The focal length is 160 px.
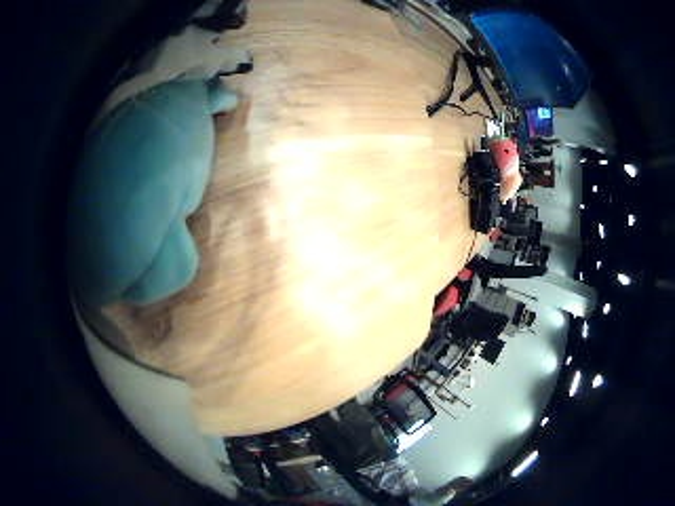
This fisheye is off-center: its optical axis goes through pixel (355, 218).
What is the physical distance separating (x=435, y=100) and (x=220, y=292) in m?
0.360

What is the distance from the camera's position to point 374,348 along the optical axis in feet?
0.529

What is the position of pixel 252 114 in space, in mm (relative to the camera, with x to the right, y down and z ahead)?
(-55, -64, 64)

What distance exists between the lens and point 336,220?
0.103 meters

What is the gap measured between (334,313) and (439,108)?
302 millimetres

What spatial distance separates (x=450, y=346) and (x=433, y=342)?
97.5 cm

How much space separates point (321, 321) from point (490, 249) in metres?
4.512

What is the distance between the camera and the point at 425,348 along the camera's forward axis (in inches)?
86.69

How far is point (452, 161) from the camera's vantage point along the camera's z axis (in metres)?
0.243

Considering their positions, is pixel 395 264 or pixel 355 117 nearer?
pixel 355 117

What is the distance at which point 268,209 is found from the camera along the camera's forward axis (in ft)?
0.266

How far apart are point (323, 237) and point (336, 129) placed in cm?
7.1

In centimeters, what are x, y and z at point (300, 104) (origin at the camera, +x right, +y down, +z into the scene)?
(-3.1, -7.6, 7.5)

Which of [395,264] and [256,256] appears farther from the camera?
[395,264]

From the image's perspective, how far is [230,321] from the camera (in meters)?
0.078

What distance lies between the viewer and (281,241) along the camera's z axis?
8.8 centimetres

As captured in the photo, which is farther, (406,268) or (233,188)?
(406,268)

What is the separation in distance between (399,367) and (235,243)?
269.5cm

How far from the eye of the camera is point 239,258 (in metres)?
0.077

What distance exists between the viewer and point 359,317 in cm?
13.5

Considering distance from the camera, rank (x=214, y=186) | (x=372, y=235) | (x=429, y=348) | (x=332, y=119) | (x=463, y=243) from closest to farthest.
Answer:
(x=214, y=186)
(x=332, y=119)
(x=372, y=235)
(x=463, y=243)
(x=429, y=348)

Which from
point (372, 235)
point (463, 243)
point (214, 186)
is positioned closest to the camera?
point (214, 186)

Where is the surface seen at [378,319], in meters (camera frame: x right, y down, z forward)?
(0.028, 0.091, 0.150)
